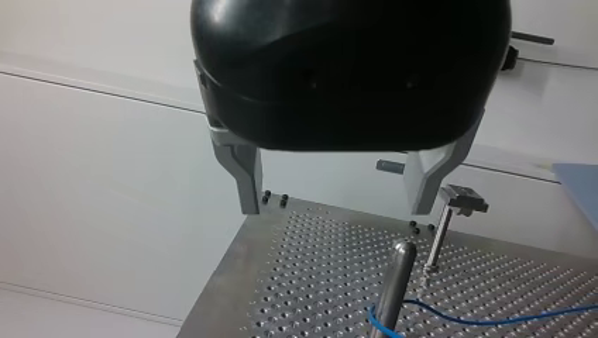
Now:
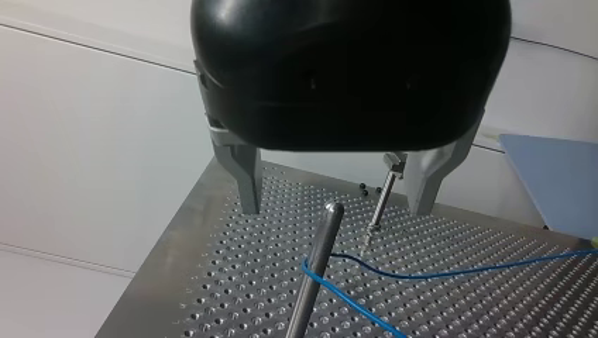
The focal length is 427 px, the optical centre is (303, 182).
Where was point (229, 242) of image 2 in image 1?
[277, 288]
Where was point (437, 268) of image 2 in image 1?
[507, 312]
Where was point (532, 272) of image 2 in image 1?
out of view
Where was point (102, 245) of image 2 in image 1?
[147, 292]
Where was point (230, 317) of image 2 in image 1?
out of view
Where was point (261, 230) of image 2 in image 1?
[310, 274]
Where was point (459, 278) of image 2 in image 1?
[532, 323]
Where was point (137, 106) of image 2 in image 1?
[180, 153]
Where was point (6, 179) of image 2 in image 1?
[56, 229]
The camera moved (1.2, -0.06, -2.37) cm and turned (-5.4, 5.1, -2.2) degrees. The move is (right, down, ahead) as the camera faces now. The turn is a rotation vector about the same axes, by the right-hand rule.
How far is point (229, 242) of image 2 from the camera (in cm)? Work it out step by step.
Same point in image 1: (277, 288)
Lens distortion: small
Without the rotation = (277, 288) rotated by (5.4, -5.1, 2.2) degrees = (236, 245)
Disparity in x = 236 − 229 = 7 px, too small to triangulate
Depth by eye ≈ 46.2 cm
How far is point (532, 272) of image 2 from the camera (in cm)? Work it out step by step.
Same point in image 1: out of view, so can't triangulate
Depth by eye ≈ 59.3 cm
